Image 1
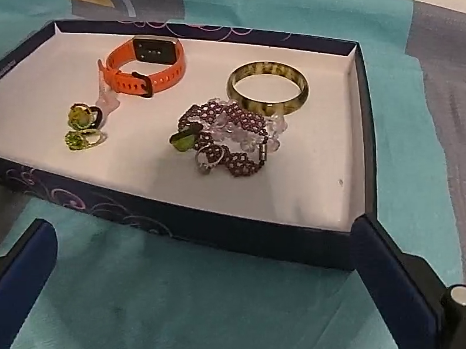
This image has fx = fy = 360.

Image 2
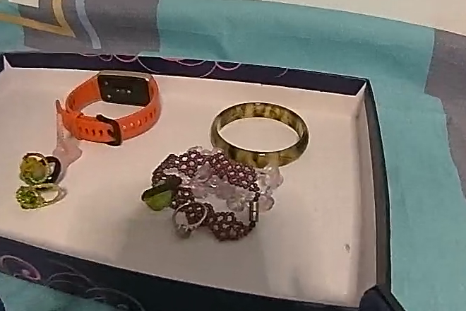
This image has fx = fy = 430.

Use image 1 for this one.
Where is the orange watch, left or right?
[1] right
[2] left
2
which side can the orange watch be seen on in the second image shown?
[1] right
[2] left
2
